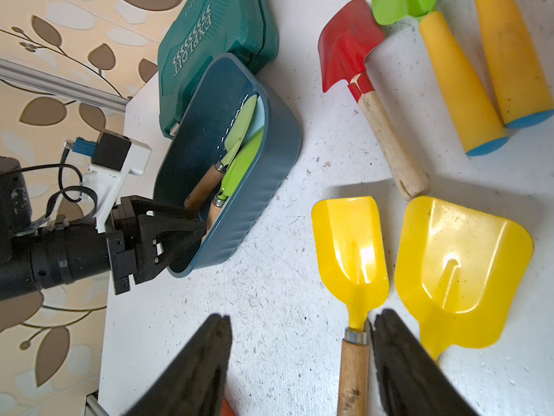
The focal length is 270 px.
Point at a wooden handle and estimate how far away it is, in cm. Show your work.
Pixel: (354, 358)
Edge pixels: (339, 380), (367, 382)
Apparent size = sqrt((367 - 339)**2 + (382 - 380)**2) = 28 px
Actual size ~ 2.2 cm
Distance from the camera = focal length * actual size / apparent size = 270 * 2.2 / 28 = 21.2 cm
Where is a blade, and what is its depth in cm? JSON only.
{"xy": [238, 131], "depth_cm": 33.7}
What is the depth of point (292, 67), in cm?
32.6
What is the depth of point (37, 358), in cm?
62.2
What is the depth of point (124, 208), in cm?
28.6
